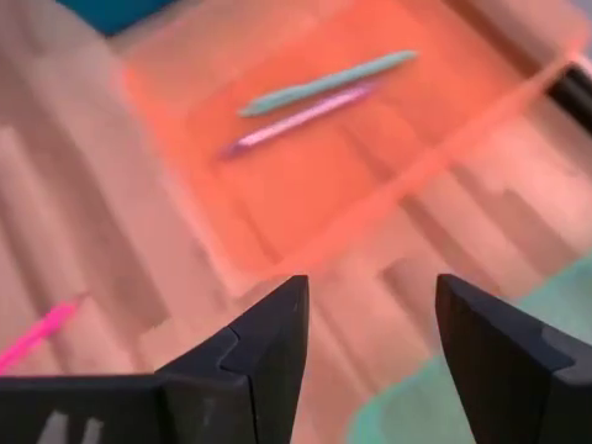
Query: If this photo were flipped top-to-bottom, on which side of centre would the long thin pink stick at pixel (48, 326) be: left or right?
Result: left
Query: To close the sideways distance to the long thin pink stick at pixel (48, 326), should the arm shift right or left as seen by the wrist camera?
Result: left
